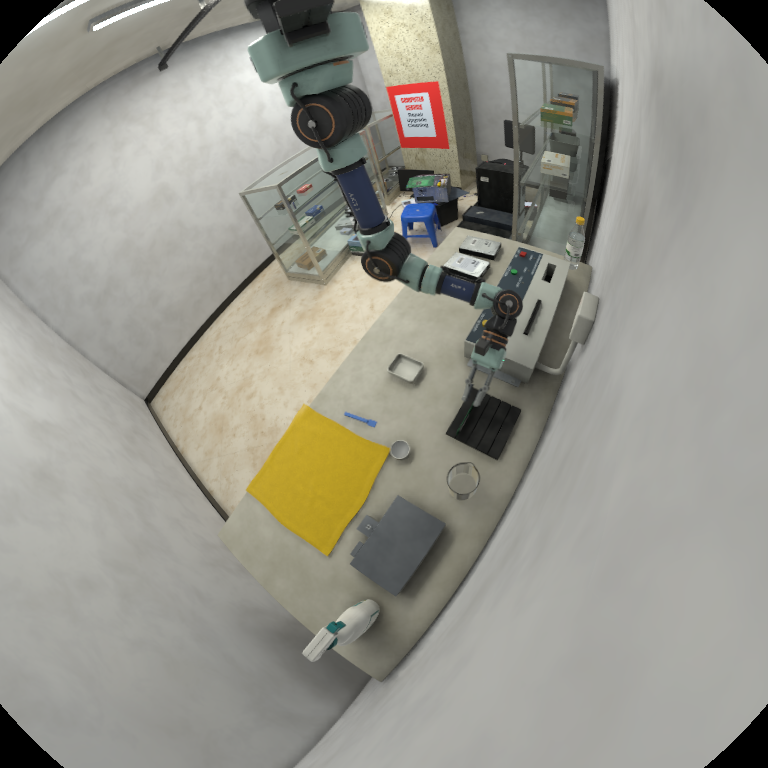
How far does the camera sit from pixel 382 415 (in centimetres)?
82.0

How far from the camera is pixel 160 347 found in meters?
2.27

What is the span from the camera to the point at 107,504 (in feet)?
2.40

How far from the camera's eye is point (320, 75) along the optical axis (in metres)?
0.28

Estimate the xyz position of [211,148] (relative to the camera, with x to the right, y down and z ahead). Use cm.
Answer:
(-152.2, -207.7, 176.9)

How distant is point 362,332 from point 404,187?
85.93 inches

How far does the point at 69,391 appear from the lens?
1053mm

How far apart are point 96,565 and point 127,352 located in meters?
2.26

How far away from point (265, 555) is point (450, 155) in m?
3.62

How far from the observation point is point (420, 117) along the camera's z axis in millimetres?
2282

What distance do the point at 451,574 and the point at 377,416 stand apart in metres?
0.45

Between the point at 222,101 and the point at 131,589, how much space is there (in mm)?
3348

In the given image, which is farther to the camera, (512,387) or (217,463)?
(217,463)

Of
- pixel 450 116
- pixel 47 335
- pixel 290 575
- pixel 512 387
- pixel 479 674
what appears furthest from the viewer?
pixel 450 116

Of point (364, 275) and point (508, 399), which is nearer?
point (508, 399)

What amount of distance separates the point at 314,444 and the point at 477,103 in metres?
3.75

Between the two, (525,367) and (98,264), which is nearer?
(525,367)

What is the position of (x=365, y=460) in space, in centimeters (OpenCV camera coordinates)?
(-4.8, 19.8, 76.1)

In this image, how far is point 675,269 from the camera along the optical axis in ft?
0.40

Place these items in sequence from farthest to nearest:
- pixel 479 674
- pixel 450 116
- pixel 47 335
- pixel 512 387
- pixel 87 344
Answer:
pixel 450 116 → pixel 87 344 → pixel 47 335 → pixel 512 387 → pixel 479 674

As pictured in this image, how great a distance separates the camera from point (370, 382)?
883 mm

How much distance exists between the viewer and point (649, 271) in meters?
0.18

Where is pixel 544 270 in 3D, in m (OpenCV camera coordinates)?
(0.537, -0.380, 0.861)
